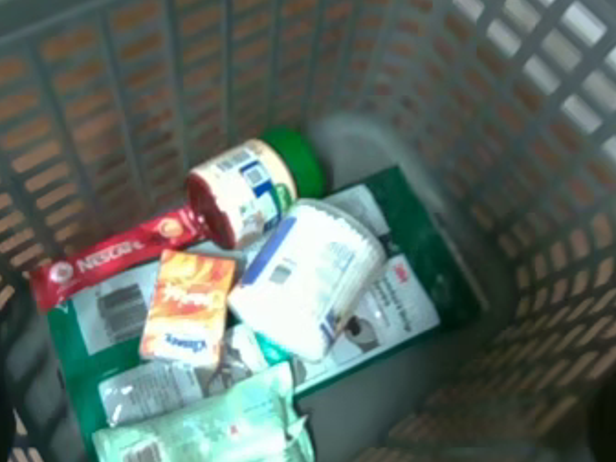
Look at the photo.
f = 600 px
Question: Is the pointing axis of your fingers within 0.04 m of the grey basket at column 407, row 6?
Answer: no

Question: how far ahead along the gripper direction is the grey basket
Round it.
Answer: roughly 0.37 m

